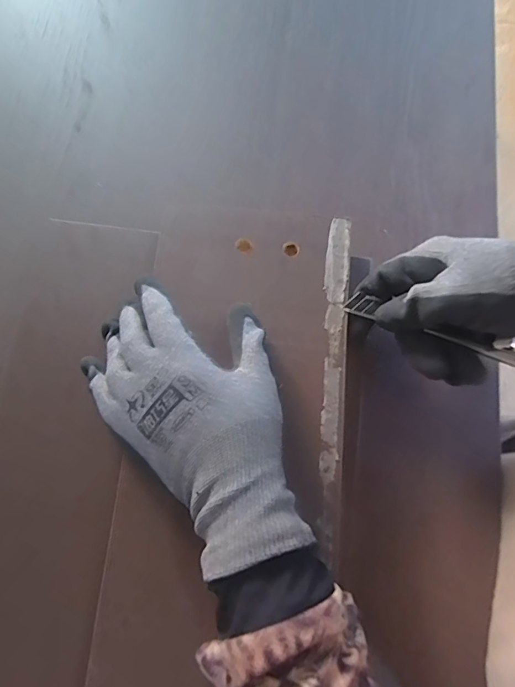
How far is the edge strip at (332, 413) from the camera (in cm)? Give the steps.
Edges: (339, 217), (326, 561)
Real span ≈ 24.0 cm
Span in pixels = sqrt((339 - 326)^2 + (561 - 217)^2) = 344 px
Focal length ≈ 430 px
Distance from the camera = focal length * real span / span in pixels = 430 * 24.0 / 344 = 30.0 cm
